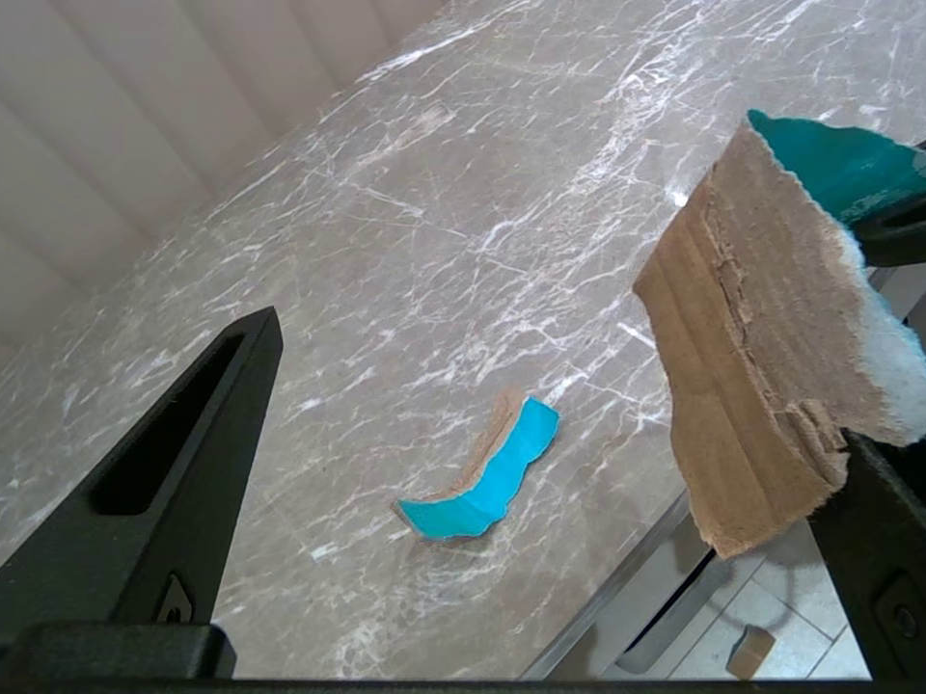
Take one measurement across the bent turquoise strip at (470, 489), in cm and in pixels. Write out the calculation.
Actual span: about 9.9 cm
Opposite edges: (422, 537), (553, 409)
Apparent span = sqrt((553 - 422)^2 + (537 - 409)^2) = 183 px
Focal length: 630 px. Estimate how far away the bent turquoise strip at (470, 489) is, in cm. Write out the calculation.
Distance = focal length * actual span / apparent span = 630 * 9.9 / 183 = 34.1 cm
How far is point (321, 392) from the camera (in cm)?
42.2
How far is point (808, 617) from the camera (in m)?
0.992
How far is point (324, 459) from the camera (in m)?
0.391
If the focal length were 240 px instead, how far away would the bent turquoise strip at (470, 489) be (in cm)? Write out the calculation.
Distance = focal length * actual span / apparent span = 240 * 9.9 / 183 = 13.0 cm
